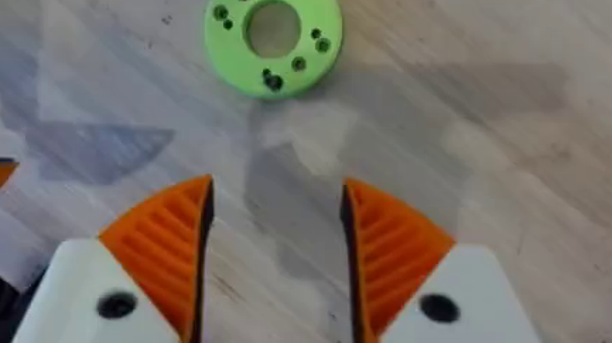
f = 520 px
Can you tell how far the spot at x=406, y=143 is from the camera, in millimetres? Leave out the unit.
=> 356
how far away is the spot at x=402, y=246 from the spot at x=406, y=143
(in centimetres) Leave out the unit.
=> 22.4
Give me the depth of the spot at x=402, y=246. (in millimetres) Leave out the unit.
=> 139
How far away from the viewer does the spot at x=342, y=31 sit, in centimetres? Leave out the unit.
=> 34.3
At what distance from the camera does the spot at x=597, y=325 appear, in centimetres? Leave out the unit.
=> 37.5
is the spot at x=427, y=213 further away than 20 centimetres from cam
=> Yes.
